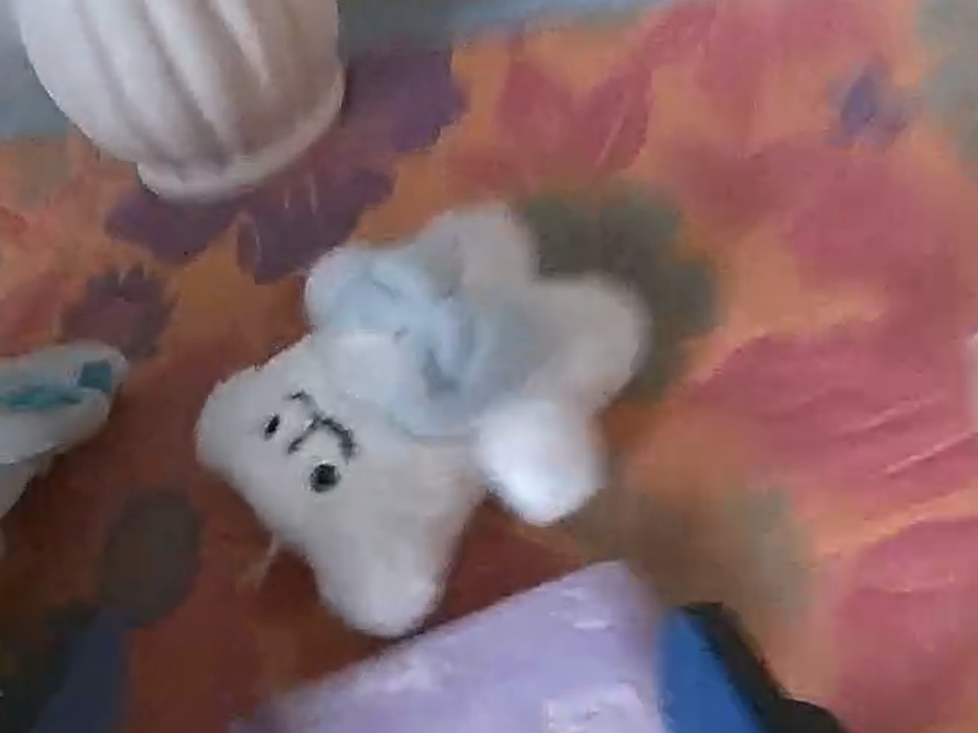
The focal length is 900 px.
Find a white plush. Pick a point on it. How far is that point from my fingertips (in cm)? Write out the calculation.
Where the fingertips would meet: pixel (390, 629), depth ≈ 12.9 cm
White plush: pixel (448, 375), depth ≈ 17.7 cm
Forward = object depth - fingertip depth = 17.7 - 12.9 = 4.8 cm
Right of the fingertips ≈ 1.2 cm
Down from the fingertips ≈ -3.8 cm
Total distance = √(forward² + right² + down²) = √(4.8² + 1.2² + (-3.8)²) = 6.2 cm
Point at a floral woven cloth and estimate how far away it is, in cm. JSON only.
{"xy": [791, 157], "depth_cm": 22.3}
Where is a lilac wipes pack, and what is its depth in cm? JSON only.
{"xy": [521, 711], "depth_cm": 15.4}
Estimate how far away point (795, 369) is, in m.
0.194
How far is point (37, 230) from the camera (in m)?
0.291
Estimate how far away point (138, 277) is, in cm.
26.6
